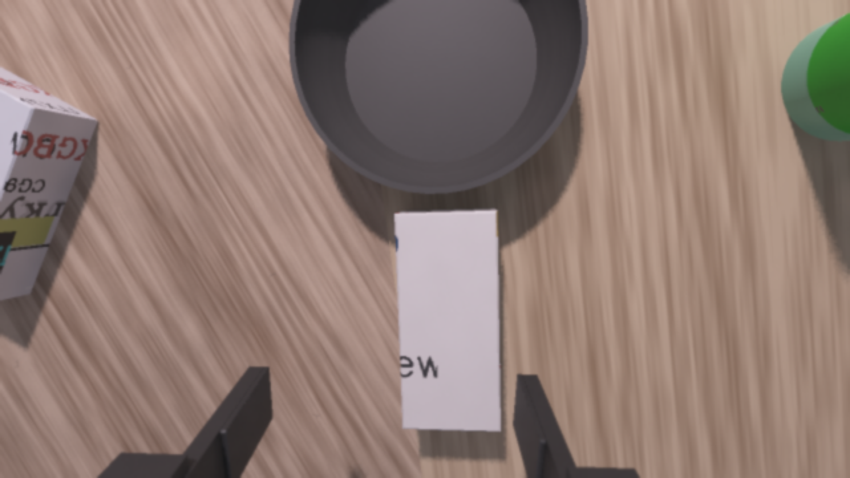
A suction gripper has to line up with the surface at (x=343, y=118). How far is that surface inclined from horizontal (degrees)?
62

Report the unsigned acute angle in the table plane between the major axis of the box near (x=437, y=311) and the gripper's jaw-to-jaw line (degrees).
87

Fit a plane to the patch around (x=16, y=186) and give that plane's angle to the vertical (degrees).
0

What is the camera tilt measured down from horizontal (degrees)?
81

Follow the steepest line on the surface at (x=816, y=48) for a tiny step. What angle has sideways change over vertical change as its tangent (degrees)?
1

